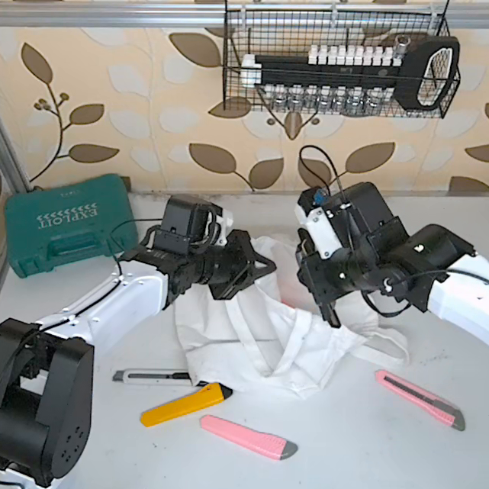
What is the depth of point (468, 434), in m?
0.90
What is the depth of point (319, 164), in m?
1.20
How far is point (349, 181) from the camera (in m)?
1.24
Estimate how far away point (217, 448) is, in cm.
88.7
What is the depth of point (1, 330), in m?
0.51
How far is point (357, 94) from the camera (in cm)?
87.7
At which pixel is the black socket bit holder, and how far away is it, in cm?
(326, 79), 87.3 cm
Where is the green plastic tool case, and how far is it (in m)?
(82, 220), 1.119 m
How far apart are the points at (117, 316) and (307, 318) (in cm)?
35.2
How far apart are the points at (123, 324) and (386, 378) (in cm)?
52.7
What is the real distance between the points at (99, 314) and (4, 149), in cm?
73.6
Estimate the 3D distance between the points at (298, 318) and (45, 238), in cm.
54.8
